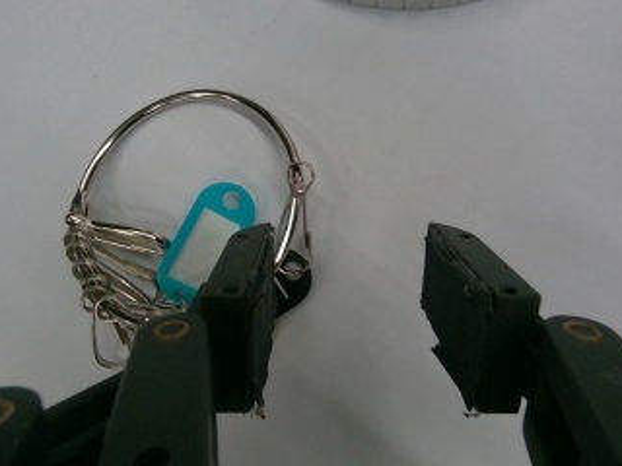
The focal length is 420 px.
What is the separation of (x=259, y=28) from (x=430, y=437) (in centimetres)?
16.6

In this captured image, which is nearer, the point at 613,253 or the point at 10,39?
the point at 613,253

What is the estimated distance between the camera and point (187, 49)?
165 mm

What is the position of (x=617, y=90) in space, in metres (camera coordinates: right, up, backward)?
(0.111, 0.052, -0.151)

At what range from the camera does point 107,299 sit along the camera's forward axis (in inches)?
5.99

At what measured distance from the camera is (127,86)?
16.6 centimetres

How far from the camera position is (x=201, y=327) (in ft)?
0.232

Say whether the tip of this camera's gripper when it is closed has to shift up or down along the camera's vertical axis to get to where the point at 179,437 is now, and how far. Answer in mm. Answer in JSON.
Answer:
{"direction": "down", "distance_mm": 18}

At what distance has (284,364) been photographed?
15.6 cm

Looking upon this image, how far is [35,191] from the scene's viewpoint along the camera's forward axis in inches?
6.60

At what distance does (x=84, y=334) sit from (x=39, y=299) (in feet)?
0.075

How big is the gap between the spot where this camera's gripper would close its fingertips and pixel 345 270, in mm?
44

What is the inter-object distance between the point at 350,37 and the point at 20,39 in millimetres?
134

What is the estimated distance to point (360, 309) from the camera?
0.155 m

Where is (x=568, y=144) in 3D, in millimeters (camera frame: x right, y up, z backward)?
(93, 32, -152)

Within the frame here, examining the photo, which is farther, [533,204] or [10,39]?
[10,39]

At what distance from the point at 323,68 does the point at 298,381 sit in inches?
4.62

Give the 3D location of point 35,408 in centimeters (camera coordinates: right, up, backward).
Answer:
(-3.6, -2.3, -5.5)

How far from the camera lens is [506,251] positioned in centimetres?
15.1

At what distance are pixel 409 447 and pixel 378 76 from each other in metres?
0.137

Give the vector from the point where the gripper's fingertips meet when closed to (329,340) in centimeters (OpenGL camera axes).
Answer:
(-0.3, -3.3, -4.2)

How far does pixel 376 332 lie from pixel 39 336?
0.130m

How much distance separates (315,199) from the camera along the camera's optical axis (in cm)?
15.8

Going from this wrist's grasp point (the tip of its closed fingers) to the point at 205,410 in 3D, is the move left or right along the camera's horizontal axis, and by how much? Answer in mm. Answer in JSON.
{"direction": "left", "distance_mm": 23}
